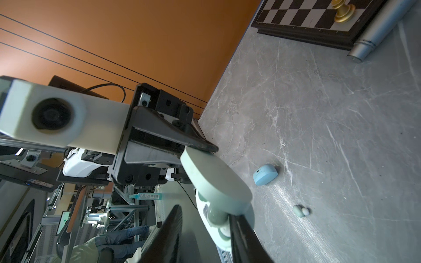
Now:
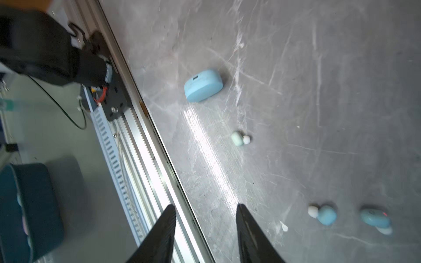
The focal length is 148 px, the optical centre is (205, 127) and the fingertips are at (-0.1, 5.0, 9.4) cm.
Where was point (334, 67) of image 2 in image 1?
[354, 150]
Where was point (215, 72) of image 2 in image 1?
[270, 166]
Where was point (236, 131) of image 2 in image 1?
[295, 205]
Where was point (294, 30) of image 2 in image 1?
[314, 130]
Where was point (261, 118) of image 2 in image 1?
[312, 193]
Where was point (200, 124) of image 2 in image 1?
[269, 201]
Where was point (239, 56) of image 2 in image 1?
[284, 151]
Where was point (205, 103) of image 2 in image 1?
[269, 185]
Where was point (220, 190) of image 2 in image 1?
[298, 259]
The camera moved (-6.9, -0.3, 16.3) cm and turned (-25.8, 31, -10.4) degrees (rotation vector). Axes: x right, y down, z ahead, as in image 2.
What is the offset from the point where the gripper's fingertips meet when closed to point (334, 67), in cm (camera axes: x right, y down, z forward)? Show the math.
Same point in image 1: (354, 150)
Lens distortion: small
Without the rotation = (354, 150) rotated by (25.8, -31, 10.4) degrees = (243, 97)
Parallax in x = 243 - 334 = -91 px
Pixels from centre = 243 - 205 = 38 px
Depth = (focal length × move right - pixels from centre × move ahead) / parallax = (148 × (-6.9) - 38 × 16.3) / (-91) = (-1021.2 - 619.4) / (-91) = -1640.6 / (-91) = 18.0 cm
Right of the camera ≈ 15.8 cm
Down from the camera ≈ -6.8 cm
From the fingertips = (right, down, depth) - fingertips = (15.8, -6.8, 18.0) - (-0.1, 5.0, 9.4) = (15.9, -11.8, 8.6) cm
Would the fingertips close on that exact spot? no
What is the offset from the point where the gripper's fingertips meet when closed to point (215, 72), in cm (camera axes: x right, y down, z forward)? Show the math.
Same point in image 1: (270, 166)
Lens distortion: small
Without the rotation = (270, 166) rotated by (25.8, -31, 10.4) degrees = (183, 100)
Parallax in x = 183 - 215 = -32 px
Pixels from centre = 183 - 205 = -22 px
Depth = (focal length × move right - pixels from centre × move ahead) / parallax = (148 × (-6.9) - (-22) × 16.3) / (-32) = (-1021.2 - (-358.6)) / (-32) = -662.6 / (-32) = 20.7 cm
Right of the camera ≈ 1.4 cm
Down from the camera ≈ -7.2 cm
From the fingertips = (right, down, depth) - fingertips = (1.4, -7.2, 20.7) - (-0.1, 5.0, 9.4) = (1.5, -12.2, 11.3) cm
Would the fingertips close on that exact spot? no
